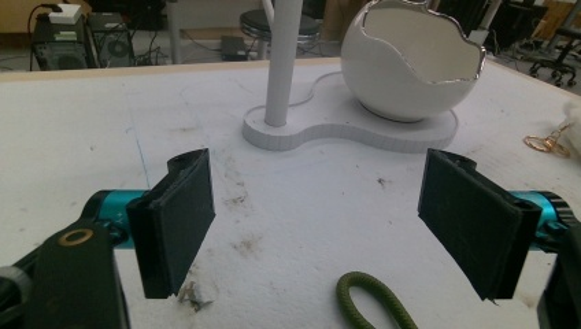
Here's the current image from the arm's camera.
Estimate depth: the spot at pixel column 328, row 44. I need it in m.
2.784
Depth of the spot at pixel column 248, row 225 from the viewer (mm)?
190
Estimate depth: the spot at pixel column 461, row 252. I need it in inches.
3.3
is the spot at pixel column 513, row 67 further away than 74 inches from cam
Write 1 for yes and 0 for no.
1
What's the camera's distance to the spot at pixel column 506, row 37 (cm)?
340.4
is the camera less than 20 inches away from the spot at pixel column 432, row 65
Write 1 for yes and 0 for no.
1
